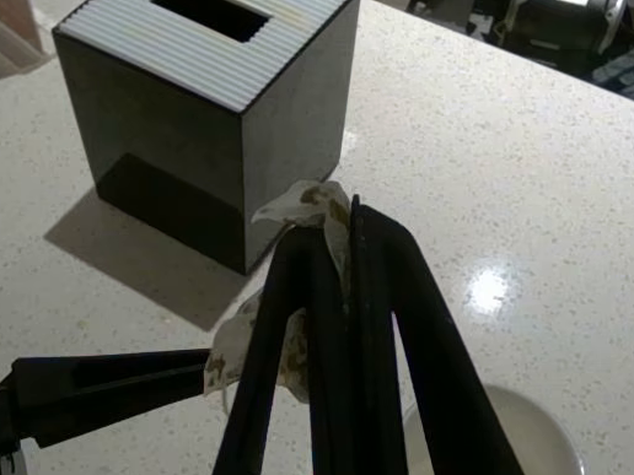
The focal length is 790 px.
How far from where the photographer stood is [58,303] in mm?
526

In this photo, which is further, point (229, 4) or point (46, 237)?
point (46, 237)

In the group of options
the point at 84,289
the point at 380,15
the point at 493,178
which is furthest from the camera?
the point at 380,15

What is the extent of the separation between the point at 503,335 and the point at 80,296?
282 millimetres

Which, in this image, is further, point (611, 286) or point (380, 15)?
point (380, 15)

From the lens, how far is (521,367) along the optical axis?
1.657 feet

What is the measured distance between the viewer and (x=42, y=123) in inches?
24.85

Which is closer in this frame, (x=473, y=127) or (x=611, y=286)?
(x=611, y=286)

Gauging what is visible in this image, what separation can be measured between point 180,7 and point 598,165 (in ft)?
1.092

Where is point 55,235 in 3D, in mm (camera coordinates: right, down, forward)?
(-188, -1, 563)

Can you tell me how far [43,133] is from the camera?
0.623m

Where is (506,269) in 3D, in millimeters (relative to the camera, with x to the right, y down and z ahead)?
(130, 22, 551)

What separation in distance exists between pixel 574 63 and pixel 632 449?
1.150m

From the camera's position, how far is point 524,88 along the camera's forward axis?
66.0 cm

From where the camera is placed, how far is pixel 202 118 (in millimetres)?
438

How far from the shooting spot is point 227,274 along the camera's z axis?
1.786 feet

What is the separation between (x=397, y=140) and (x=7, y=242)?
300 mm

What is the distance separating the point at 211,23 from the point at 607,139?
12.87 inches

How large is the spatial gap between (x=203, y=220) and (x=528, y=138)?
272 mm

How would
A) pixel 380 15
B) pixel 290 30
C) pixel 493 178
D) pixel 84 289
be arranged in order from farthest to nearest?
pixel 380 15 > pixel 493 178 > pixel 84 289 > pixel 290 30

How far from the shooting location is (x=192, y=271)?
0.545 m

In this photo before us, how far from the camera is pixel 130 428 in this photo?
0.473 meters

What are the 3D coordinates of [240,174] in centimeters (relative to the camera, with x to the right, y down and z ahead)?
(-4.5, -3.6, 45.7)
